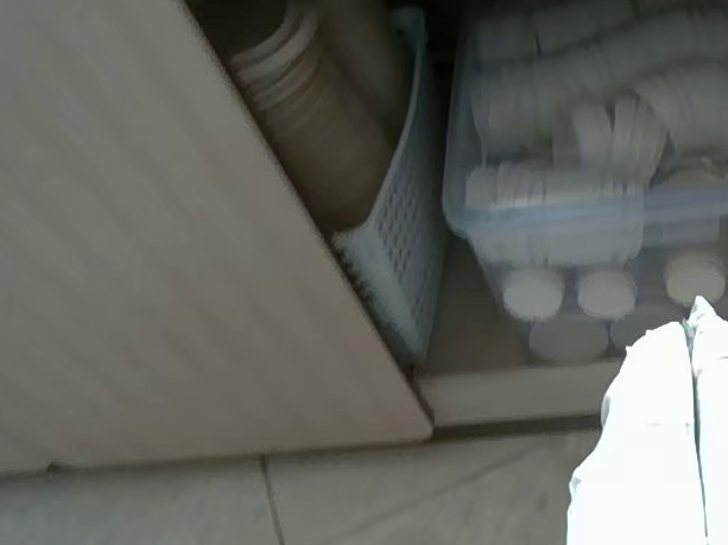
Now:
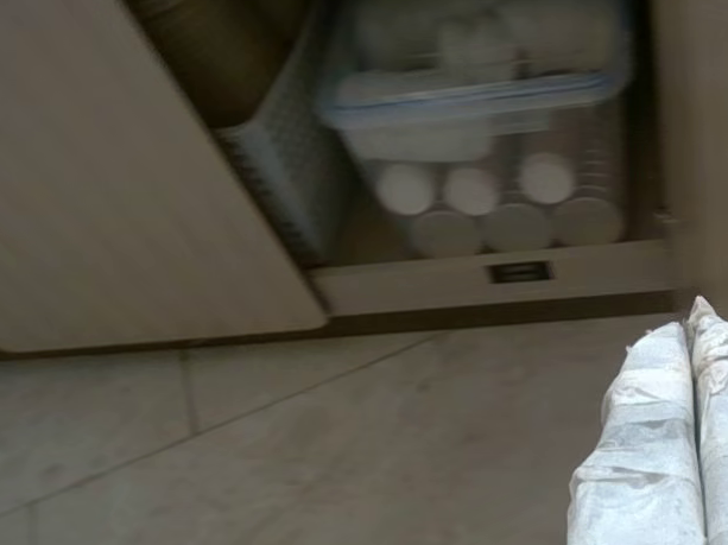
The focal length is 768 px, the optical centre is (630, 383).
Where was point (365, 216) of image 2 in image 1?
[467, 309]
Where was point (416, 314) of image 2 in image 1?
[525, 417]
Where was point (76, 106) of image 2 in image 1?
[182, 229]
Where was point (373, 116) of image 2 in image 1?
[507, 220]
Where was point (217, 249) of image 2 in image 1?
[322, 367]
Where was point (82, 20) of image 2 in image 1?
[202, 140]
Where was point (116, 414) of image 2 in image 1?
[194, 536]
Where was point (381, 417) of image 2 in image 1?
[496, 540]
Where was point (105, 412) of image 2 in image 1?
[180, 533]
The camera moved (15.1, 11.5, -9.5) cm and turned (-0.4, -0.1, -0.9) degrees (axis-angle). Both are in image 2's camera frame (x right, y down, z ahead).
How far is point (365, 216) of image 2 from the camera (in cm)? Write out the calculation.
Match in image 1: (467, 309)
Lens distortion: small
Corrected for the turn = (467, 309) rotated by (0.4, 0.1, 0.9) degrees = (470, 301)
Shift in x = 470 - 365 = 105 px
Pixels from centre = 470 - 630 = -160 px
Depth = (focal length * move right - pixels from centre * move ahead) / shift = (768 * 15.1 - (-160) * (-9.5)) / 105 = (11596.8 - 1520) / 105 = 10076.8 / 105 = 96.0 cm
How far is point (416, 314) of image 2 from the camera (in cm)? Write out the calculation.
Match in image 1: (525, 417)
Lens distortion: small
Corrected for the turn = (525, 417) rotated by (0.4, 0.1, 0.9) degrees = (526, 410)
Shift in x = 526 - 416 = 110 px
Pixels from centre = 526 - 630 = -104 px
Depth = (focal length * move right - pixels from centre * move ahead) / shift = (768 * 15.1 - (-104) * (-9.5)) / 110 = (11596.8 - 988) / 110 = 10608.8 / 110 = 96.4 cm
